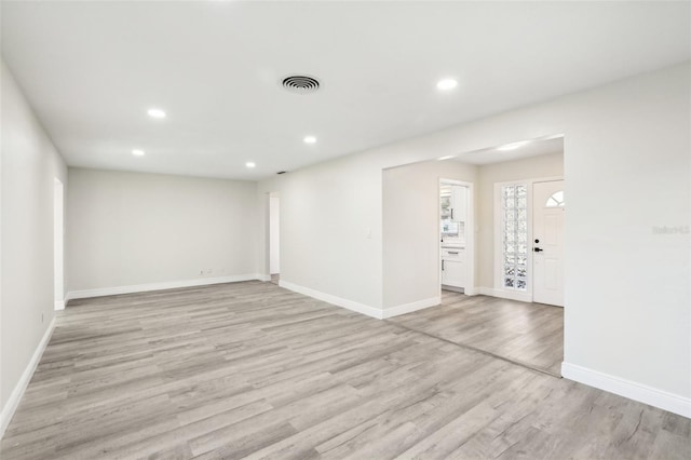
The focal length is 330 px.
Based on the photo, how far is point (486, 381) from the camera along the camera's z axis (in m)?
2.89

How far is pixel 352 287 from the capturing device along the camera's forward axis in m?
5.36

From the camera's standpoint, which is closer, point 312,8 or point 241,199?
point 312,8

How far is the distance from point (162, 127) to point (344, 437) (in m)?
3.76

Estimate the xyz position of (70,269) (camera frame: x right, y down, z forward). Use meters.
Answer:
(-5.27, 0.76, 6.32)

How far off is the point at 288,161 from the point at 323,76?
3.42m

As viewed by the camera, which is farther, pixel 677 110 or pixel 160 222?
pixel 160 222

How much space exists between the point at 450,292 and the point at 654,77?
4885 millimetres

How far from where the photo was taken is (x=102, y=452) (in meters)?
1.99

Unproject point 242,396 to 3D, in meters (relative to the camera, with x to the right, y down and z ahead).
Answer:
(-0.83, 1.34, 2.66)

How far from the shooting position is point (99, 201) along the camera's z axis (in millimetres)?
6598

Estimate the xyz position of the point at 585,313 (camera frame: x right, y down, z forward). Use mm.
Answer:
(2070, 721, 2842)

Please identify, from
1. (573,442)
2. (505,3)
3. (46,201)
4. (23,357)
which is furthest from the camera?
(46,201)

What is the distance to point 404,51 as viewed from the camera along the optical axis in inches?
87.2

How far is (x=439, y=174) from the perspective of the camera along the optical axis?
5.74m

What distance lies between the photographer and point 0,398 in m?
2.20

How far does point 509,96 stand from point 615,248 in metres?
1.55

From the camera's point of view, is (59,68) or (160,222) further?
(160,222)

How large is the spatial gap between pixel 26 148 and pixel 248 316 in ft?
10.6

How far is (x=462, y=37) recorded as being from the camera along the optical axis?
80.8 inches

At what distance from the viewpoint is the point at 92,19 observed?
1.86 meters

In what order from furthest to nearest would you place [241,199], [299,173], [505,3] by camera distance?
[241,199]
[299,173]
[505,3]

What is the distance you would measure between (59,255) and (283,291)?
382 centimetres
